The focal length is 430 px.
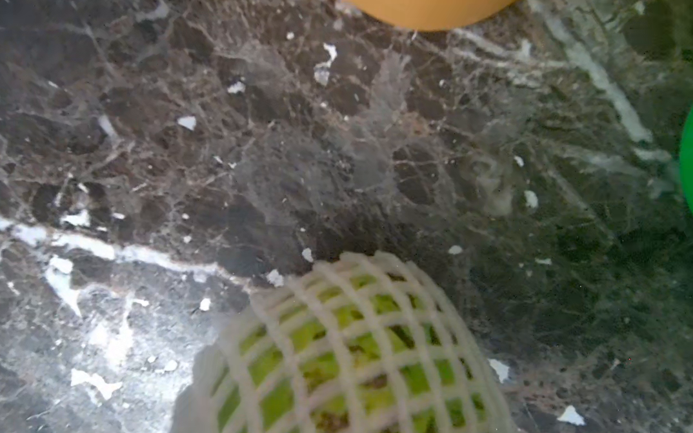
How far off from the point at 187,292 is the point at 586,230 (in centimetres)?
13.6

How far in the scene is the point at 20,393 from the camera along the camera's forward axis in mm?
150

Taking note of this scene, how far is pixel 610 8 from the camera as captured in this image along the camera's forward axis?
148 mm

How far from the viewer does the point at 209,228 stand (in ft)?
0.488

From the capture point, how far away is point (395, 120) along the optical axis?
5.83 inches

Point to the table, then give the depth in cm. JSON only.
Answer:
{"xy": [37, 139], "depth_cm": 14.8}

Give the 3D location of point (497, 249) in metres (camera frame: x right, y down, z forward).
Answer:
(0.050, 0.011, 0.149)

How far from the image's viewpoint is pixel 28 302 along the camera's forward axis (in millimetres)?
149

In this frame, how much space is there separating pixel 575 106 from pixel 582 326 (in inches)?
2.66

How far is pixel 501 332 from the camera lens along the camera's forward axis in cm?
15.0

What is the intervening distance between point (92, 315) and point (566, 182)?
169 millimetres

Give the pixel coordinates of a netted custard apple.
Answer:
[349, 428]

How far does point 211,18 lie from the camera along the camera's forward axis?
147 millimetres

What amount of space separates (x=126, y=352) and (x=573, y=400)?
6.14 inches

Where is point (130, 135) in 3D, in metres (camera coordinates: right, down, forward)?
(-0.076, -0.026, 0.148)

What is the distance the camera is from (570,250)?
0.489 feet
